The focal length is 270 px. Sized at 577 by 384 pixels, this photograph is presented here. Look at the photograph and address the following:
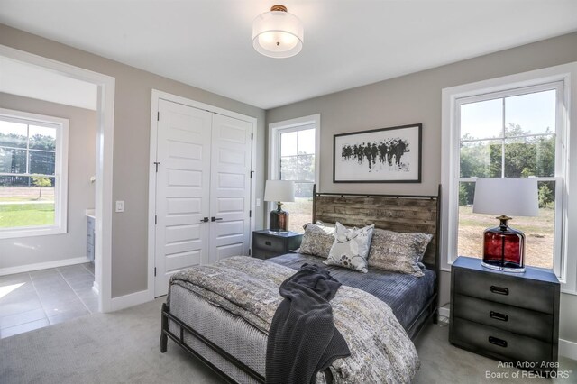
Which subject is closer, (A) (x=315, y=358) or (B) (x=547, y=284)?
(A) (x=315, y=358)

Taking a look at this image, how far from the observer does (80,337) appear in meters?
2.38

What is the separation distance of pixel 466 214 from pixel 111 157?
12.2 ft

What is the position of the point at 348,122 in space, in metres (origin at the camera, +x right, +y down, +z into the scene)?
(0.78, -0.91, 3.53)

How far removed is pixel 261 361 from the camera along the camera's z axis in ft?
4.79

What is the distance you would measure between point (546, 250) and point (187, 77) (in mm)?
4043

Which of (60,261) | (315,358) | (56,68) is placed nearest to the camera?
(315,358)

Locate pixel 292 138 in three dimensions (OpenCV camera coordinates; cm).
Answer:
(6, -85, 432)

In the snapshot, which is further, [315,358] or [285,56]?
[285,56]

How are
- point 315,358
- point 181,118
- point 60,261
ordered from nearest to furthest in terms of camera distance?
point 315,358
point 181,118
point 60,261

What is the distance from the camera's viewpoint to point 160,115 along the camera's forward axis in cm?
324

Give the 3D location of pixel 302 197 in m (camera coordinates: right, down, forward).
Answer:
(0.21, 0.09, 4.12)

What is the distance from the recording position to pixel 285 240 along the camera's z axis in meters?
3.46

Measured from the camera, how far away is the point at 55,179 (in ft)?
14.8

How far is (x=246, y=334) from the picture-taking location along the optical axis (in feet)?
5.05

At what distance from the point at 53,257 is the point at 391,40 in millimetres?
5665

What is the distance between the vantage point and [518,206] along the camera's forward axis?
2020 mm

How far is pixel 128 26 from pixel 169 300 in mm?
2277

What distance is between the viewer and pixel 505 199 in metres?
2.07

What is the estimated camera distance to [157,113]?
10.5ft

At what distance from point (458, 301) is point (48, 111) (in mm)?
6072

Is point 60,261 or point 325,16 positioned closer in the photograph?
point 325,16

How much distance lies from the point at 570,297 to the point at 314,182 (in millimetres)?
2741
